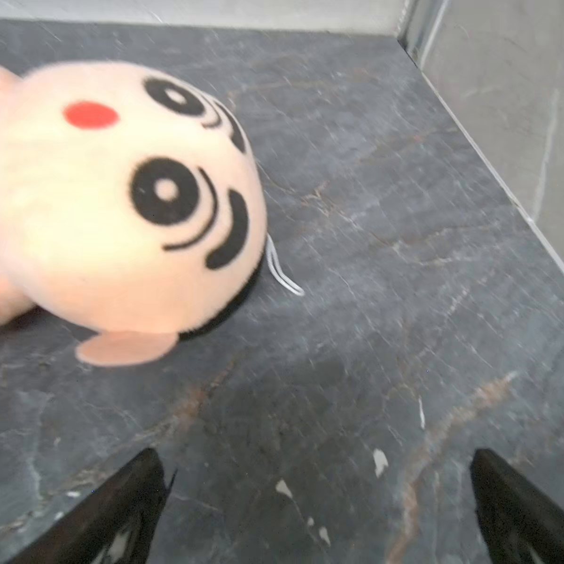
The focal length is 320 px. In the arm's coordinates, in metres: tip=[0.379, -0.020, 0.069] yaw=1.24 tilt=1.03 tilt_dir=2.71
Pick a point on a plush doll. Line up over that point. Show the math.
Plush doll: at (83, 195)
Where the gripper would land: (302, 474)
Error right in the image ≈ -0.080 m
Error up in the image ≈ 0.063 m
Image right, in the arm's axes = (cos(yaw), sin(yaw)) = (cos(1.24), sin(1.24)) = (0.325, 0.946)
Image up, in the arm's axes = (-sin(yaw), cos(yaw)) = (-0.946, 0.325)
Move = error right × image right + error up × image up = -0.080 × (0.325, 0.946) + 0.063 × (-0.946, 0.325) = (-0.086, -0.055) m
Goal = tip + move = (0.379, -0.020) + (-0.086, -0.055) = (0.293, -0.075) m
Length of the move = √((-0.086)² + (-0.055)²) = 0.102 m
Already lined up (within 0.02 m)? 0.102 ≥ 0.02, so no
